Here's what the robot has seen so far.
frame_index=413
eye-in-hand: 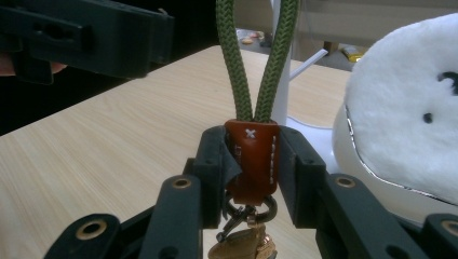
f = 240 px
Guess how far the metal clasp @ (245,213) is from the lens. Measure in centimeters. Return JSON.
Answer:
{"value_cm": 10.2}
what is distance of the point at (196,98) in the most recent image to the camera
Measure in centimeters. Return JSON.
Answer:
{"value_cm": 40.7}
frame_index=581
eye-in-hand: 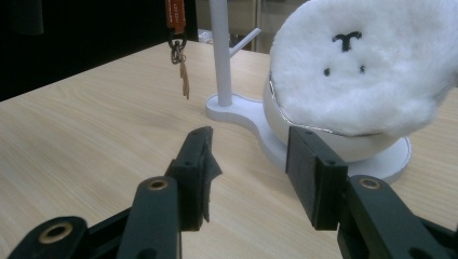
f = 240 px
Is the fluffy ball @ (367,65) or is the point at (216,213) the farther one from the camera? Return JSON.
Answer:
{"value": "point at (216,213)"}
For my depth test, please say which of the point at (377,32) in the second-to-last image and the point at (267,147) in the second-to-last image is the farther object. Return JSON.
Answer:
{"value": "point at (377,32) in the second-to-last image"}
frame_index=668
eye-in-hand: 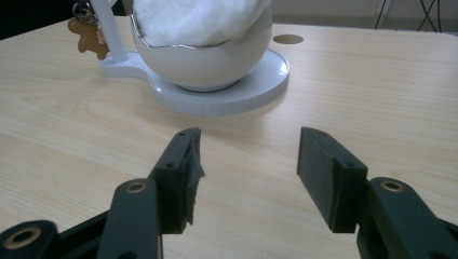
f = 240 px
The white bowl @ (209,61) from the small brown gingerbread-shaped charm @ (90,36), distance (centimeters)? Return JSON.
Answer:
{"value_cm": 19.9}
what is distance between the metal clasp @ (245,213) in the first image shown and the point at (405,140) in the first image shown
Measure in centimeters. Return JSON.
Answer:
{"value_cm": 13.6}
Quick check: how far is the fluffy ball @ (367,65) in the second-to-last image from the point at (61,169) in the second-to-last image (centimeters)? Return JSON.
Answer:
{"value_cm": 32.3}
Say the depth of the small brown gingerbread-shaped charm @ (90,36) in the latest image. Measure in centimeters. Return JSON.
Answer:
{"value_cm": 29.4}
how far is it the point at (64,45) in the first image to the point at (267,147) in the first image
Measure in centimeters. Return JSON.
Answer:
{"value_cm": 7.7}
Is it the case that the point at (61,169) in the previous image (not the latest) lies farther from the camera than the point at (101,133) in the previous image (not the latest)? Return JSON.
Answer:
{"value": false}
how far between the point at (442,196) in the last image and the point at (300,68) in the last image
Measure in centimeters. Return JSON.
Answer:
{"value_cm": 20.0}
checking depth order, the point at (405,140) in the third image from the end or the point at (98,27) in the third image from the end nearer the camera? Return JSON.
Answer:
{"value": "point at (98,27) in the third image from the end"}
